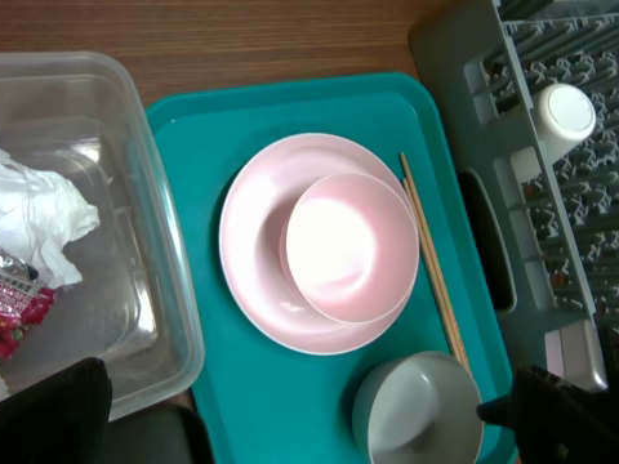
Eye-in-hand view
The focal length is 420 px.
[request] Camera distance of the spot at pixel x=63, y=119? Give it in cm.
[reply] 27.8 cm
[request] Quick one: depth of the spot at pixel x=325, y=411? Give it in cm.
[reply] 35.4 cm
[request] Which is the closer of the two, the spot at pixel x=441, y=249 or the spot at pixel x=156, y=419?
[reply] the spot at pixel x=156, y=419
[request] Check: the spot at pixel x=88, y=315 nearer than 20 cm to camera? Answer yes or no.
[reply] no
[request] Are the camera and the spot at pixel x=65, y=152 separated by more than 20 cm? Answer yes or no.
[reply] yes
